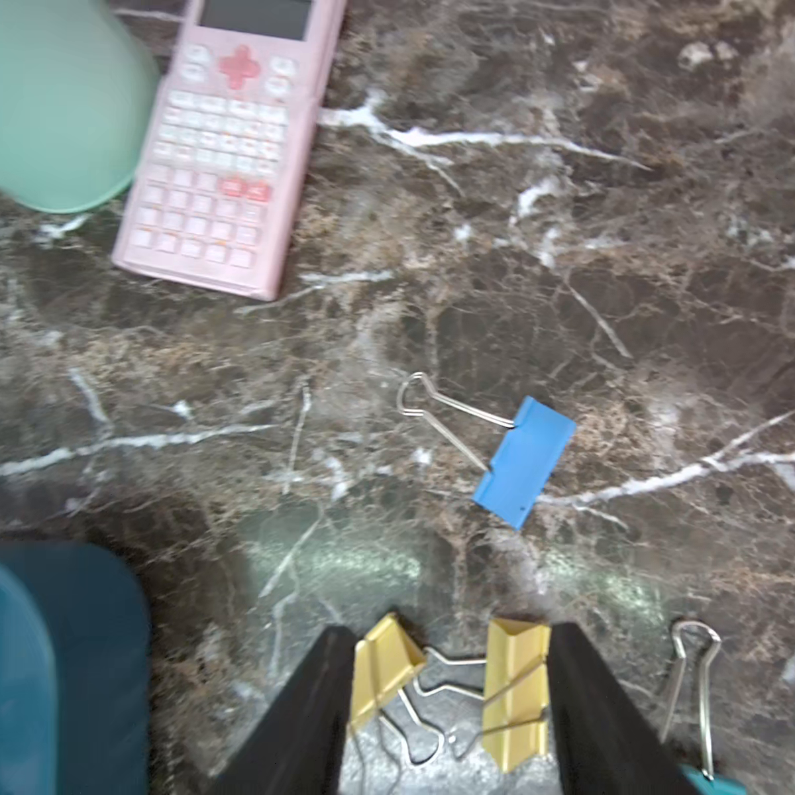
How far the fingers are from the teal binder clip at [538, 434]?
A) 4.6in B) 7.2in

A)

